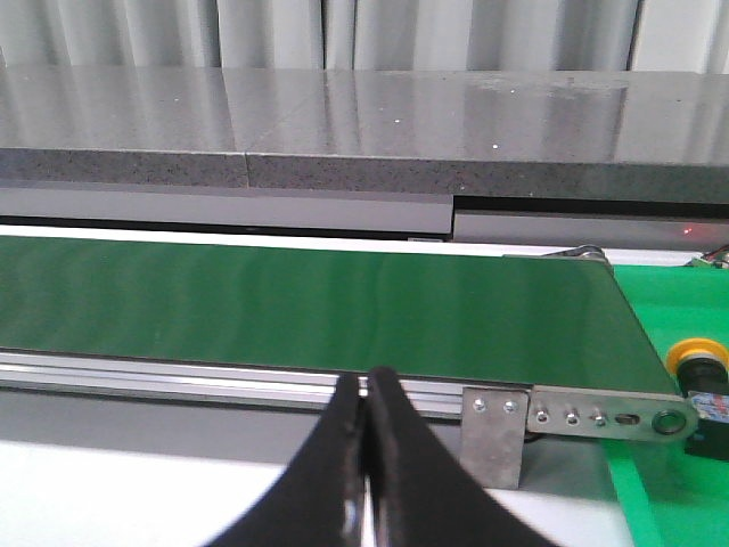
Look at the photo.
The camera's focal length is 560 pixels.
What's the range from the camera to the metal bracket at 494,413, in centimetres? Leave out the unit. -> 29.9
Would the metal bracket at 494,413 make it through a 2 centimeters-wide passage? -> No
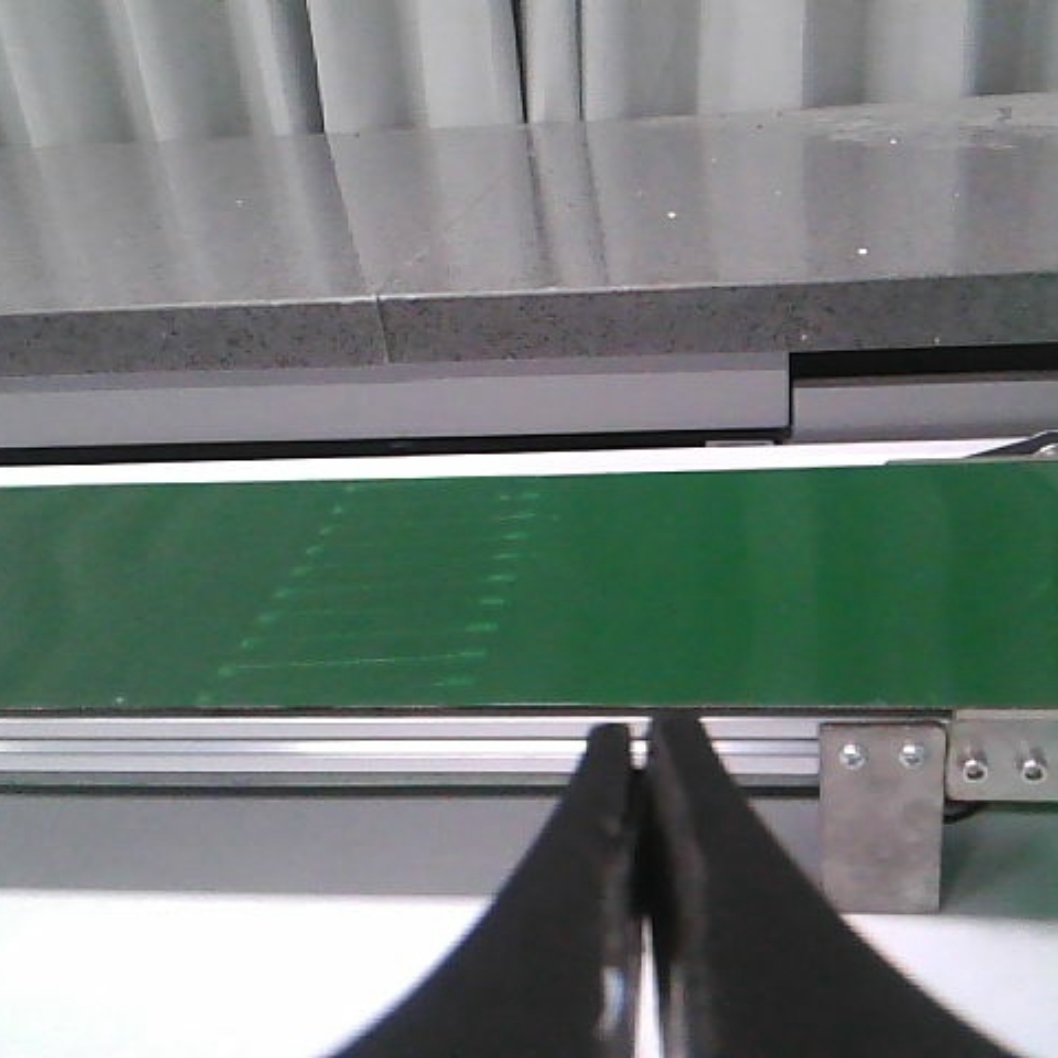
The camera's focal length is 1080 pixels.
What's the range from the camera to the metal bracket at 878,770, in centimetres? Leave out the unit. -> 29.8
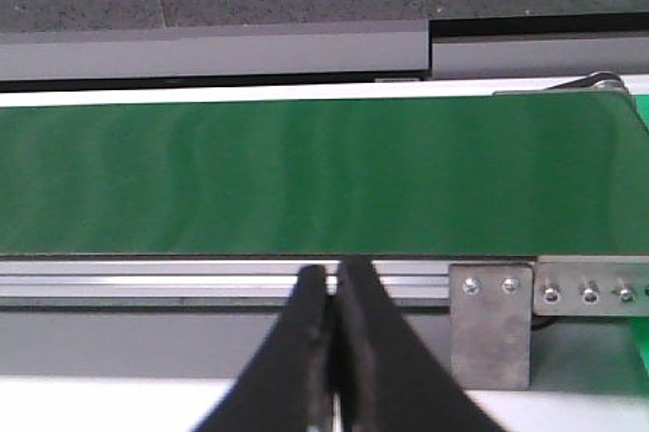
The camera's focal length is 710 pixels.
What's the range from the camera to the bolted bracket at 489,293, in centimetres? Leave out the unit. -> 29.7
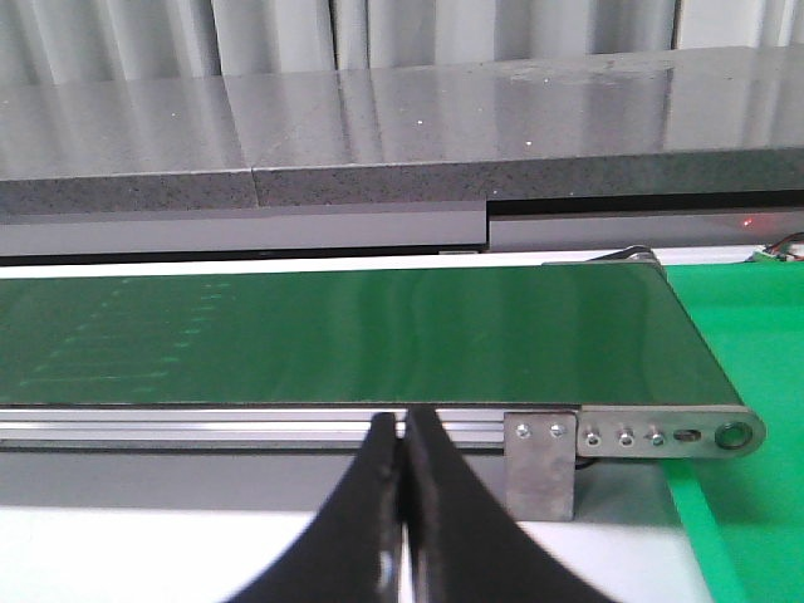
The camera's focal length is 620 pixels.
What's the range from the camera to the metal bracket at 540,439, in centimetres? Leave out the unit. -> 29.7
